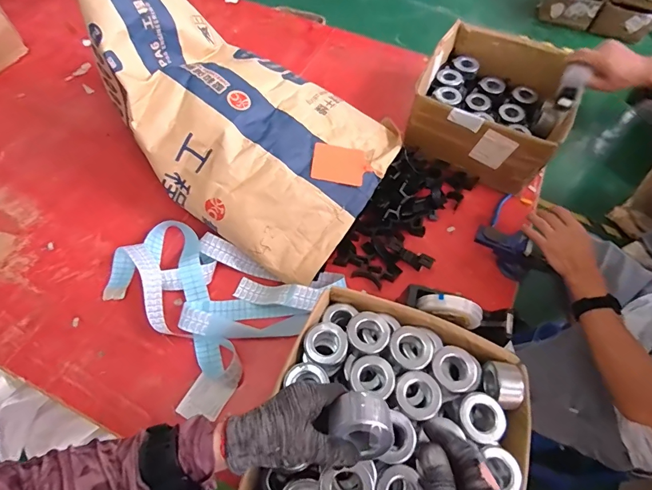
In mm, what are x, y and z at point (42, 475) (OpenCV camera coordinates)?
(-252, 205, 346)

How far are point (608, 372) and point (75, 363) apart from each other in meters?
0.910

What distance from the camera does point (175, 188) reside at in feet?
2.538

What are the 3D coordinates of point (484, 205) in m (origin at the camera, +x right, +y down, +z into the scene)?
(0.371, -0.092, 0.912)

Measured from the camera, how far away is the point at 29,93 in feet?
3.418

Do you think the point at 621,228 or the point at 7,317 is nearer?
the point at 7,317

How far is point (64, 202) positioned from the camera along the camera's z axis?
2.946ft

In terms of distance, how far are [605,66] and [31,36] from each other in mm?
1493

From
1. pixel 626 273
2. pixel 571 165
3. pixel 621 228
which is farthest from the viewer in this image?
pixel 571 165

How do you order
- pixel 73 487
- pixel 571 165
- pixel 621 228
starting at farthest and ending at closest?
pixel 571 165
pixel 621 228
pixel 73 487

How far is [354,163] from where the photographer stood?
766mm

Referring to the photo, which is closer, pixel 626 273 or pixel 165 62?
pixel 165 62

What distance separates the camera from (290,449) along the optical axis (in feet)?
1.156

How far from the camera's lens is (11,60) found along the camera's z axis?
1100mm

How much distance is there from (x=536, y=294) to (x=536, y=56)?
860mm

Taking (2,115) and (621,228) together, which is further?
(621,228)

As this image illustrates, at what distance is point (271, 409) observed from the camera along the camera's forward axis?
0.374m

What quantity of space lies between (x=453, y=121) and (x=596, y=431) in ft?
2.241

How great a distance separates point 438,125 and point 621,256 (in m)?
0.595

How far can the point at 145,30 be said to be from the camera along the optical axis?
72.5 cm

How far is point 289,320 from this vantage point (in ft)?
2.486

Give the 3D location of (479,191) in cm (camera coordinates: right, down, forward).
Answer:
(36.8, -12.8, 93.1)

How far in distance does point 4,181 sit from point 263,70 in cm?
65.1
